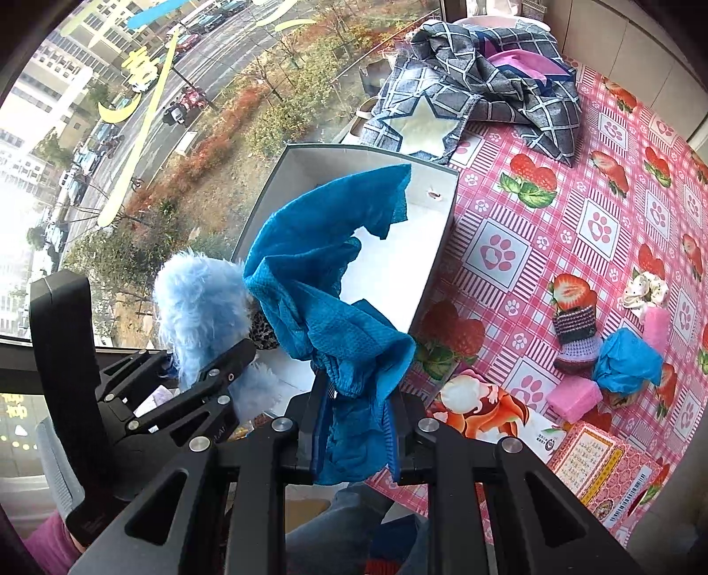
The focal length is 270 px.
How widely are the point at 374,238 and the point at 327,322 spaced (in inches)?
9.81

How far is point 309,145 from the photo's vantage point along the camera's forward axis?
0.893 ft

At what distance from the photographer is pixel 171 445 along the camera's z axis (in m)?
0.091

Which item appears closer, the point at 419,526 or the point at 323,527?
the point at 323,527

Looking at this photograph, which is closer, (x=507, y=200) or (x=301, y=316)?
(x=301, y=316)

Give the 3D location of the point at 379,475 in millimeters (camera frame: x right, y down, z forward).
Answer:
(26, 201, 269)

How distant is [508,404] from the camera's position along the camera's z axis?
0.213m

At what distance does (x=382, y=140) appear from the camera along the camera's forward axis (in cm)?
34.2

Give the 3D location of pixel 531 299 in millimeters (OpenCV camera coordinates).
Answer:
(205, -3, 274)

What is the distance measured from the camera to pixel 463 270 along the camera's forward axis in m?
0.302

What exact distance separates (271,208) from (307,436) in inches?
11.04

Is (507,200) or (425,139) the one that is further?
(425,139)

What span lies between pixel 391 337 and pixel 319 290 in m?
0.033

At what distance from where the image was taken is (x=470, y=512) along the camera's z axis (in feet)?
0.142

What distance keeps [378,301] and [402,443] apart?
0.251m

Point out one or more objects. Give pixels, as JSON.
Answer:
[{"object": "pink sleeve", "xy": [47, 546]}]

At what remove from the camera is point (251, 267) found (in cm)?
10.3

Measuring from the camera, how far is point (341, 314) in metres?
0.101
